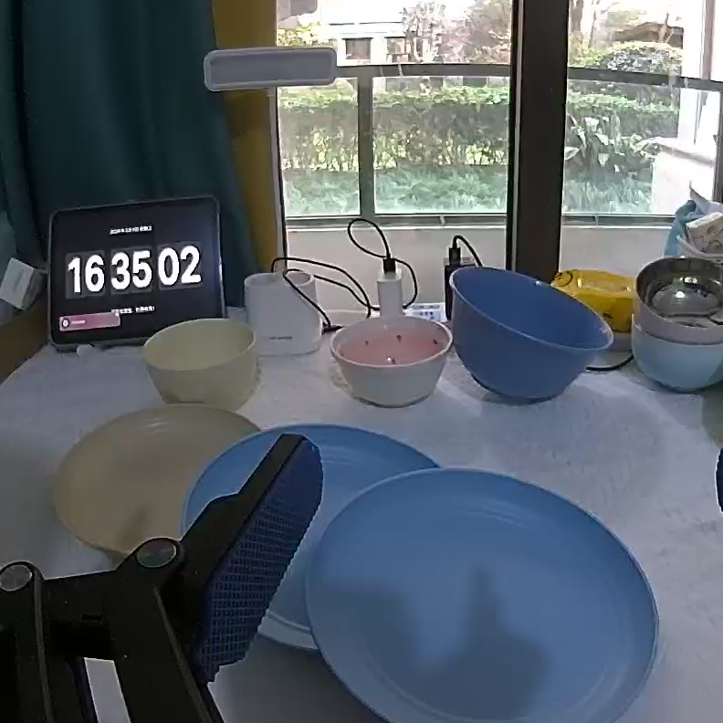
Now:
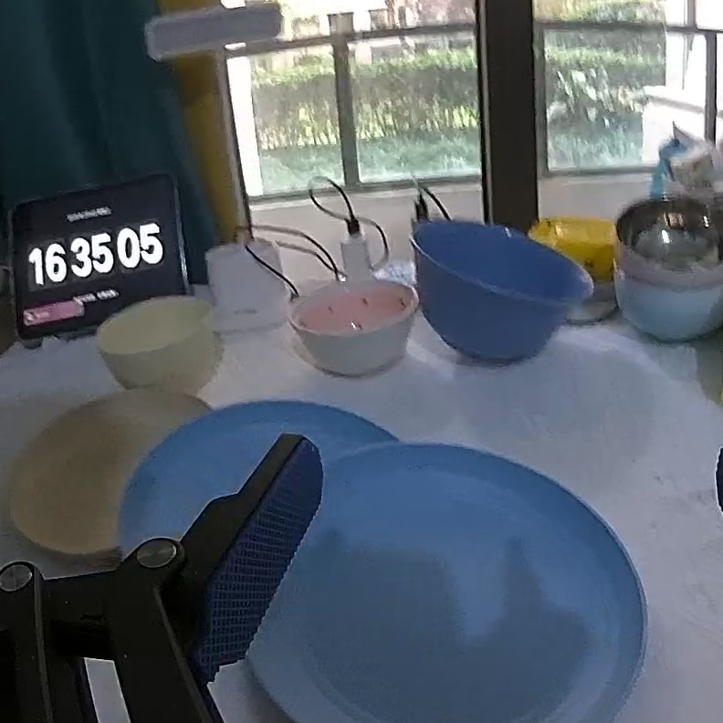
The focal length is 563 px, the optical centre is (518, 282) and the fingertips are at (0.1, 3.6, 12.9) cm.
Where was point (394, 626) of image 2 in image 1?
[434, 626]
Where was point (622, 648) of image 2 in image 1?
[635, 650]
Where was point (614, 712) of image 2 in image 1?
[628, 703]
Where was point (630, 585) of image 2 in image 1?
[643, 594]
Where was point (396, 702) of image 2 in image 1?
[435, 690]
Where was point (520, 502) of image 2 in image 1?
[545, 522]
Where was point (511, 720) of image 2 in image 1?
[536, 708]
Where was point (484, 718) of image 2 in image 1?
[510, 705]
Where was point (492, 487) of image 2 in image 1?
[520, 508]
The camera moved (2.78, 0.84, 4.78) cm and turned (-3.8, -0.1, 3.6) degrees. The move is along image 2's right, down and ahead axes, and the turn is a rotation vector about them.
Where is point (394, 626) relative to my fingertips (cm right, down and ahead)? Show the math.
In image 1: (434, 626)
Lens distortion: too large to triangulate
Estimated depth ≈ 22.2 cm
Right of the camera ≈ -5.7 cm
Down from the camera ≈ 16.0 cm
From the fingertips = (right, down, depth) - fingertips = (-5.7, 16.0, 22.2) - (0.1, 3.6, 12.9) = (-5.8, 12.4, 9.3) cm
Between the fingers? no
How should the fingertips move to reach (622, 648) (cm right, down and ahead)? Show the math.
In image 1: (635, 650)
Lens distortion: too large to triangulate
Estimated depth ≈ 21.6 cm
Right of the camera ≈ 4.8 cm
Down from the camera ≈ 16.8 cm
From the fingertips = (right, down, depth) - fingertips = (4.8, 16.8, 21.6) - (0.1, 3.6, 12.9) = (4.7, 13.2, 8.7) cm
Between the fingers? no
